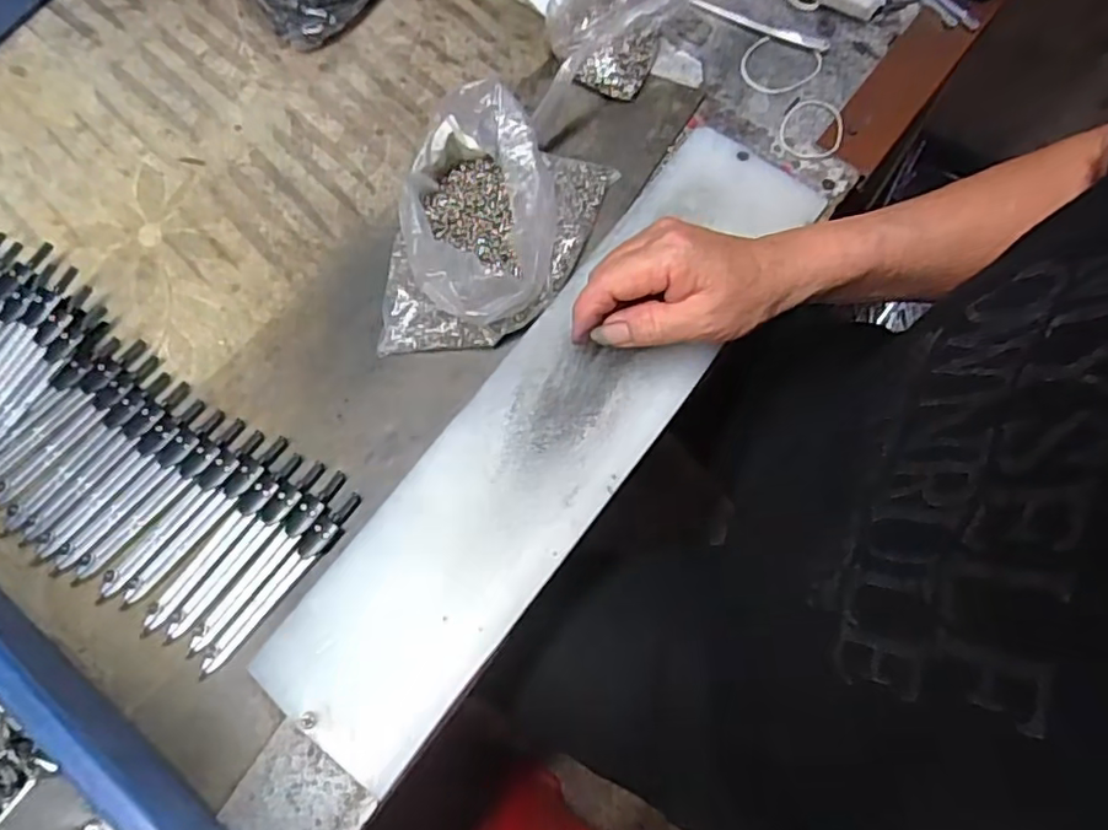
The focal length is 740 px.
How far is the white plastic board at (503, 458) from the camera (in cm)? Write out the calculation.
Endpoints: (761, 157), (315, 743)
Real span ≈ 40.2 cm
Span in the image = √((761 − 315)² + (743 − 157)²) = 736 px
Depth = focal length × real span / span in the image = 740 × 40.2 / 736 = 40.4 cm
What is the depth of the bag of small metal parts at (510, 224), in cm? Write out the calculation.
Endpoints: (511, 92), (379, 355)
Real span ≈ 16.8 cm
Span in the image = √((511 − 379)² + (355 − 92)²) = 294 px
Depth = focal length × real span / span in the image = 740 × 16.8 / 294 = 42.3 cm
